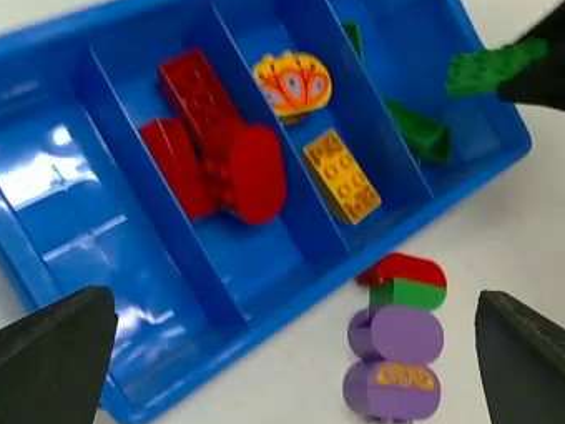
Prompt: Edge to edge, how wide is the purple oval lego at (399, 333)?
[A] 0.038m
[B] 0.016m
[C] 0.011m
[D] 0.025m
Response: A

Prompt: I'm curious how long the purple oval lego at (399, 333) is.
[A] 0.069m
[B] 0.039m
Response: A

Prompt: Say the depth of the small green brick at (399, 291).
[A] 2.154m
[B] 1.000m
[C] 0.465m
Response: C

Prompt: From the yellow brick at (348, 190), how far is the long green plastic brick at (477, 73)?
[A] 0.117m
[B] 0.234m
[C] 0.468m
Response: A

